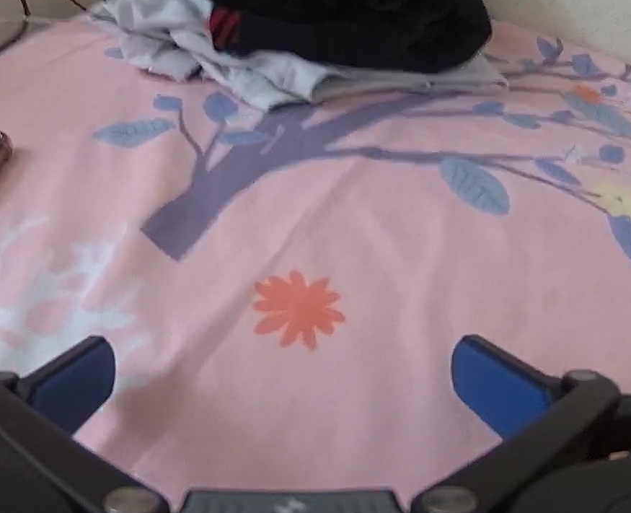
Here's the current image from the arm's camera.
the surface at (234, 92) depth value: 11.4 inches
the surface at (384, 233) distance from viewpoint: 8.2 inches
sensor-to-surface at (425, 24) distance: 10.9 inches
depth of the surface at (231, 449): 5.6 inches
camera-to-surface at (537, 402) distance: 4.0 inches
